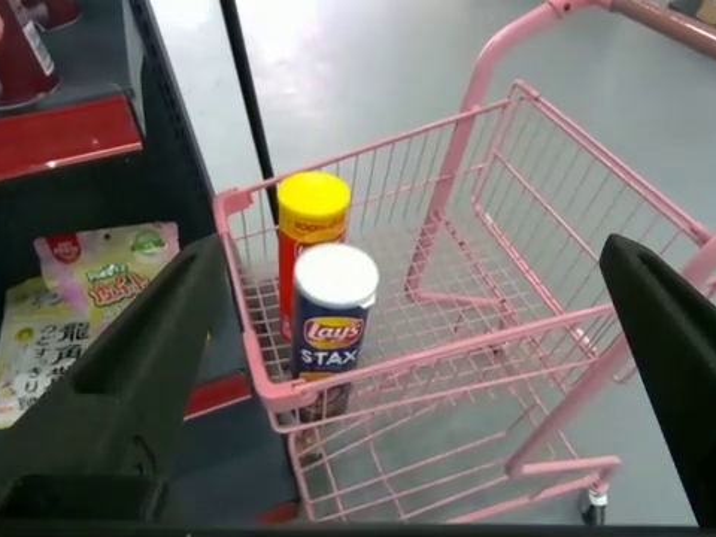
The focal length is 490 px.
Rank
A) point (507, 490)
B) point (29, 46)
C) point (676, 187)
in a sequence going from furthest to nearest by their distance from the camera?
point (676, 187) → point (507, 490) → point (29, 46)

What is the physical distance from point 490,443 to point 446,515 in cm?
19.2

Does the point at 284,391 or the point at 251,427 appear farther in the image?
the point at 251,427

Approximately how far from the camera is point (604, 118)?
7.160ft

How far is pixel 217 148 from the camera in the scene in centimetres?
205.6

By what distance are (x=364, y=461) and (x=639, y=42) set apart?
111.00 inches

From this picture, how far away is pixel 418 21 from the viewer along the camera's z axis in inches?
110.82

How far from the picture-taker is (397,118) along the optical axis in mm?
2205

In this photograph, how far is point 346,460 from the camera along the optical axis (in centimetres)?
106.9

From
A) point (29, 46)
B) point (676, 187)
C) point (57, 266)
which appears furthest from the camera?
point (676, 187)

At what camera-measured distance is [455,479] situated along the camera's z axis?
1046mm

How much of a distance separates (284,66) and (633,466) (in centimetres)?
226.8

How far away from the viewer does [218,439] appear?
1.024m

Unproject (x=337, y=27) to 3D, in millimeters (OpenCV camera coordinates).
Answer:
(-114, -1359, 2744)

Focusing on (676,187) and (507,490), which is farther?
(676,187)

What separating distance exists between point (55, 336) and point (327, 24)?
2.550 metres

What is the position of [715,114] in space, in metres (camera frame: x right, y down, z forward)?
(1.653, -0.715, 2.192)

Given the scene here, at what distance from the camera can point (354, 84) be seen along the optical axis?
2.377 metres

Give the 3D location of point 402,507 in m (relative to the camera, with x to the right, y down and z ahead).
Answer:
(0.091, 0.499, 1.006)

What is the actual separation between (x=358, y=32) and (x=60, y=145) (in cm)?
265.2

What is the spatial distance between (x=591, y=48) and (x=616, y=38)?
238 mm

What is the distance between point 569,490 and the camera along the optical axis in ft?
3.218

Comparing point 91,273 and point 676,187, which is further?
point 676,187
